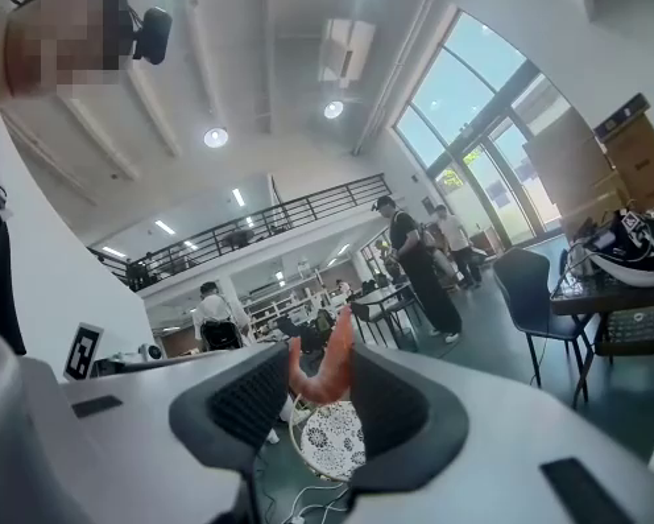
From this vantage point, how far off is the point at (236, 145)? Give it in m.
Roughly 4.693 m.

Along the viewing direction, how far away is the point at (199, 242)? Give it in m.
Somewhere near 4.344 m.

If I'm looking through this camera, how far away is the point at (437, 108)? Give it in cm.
I'd estimate 340.5 cm.

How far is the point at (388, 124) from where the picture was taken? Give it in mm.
4650 mm or so.

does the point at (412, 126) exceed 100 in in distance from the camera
yes

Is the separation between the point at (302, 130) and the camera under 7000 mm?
yes

